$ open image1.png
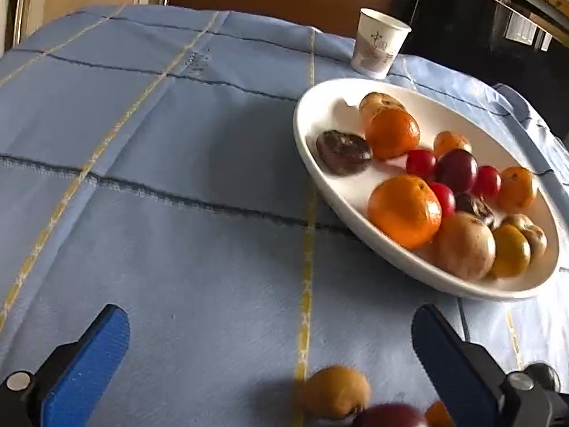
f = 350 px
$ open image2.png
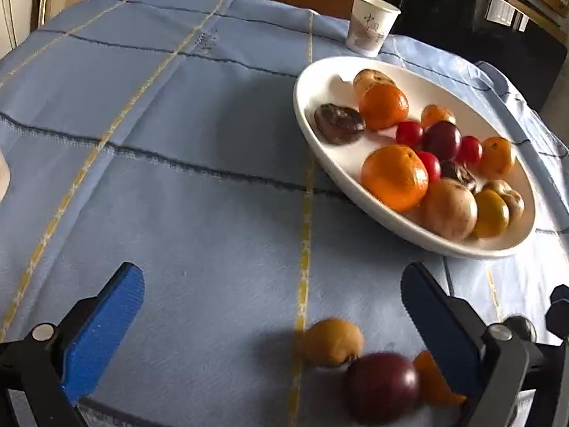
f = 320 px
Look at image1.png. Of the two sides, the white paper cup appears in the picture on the right.
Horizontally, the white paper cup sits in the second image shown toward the right.
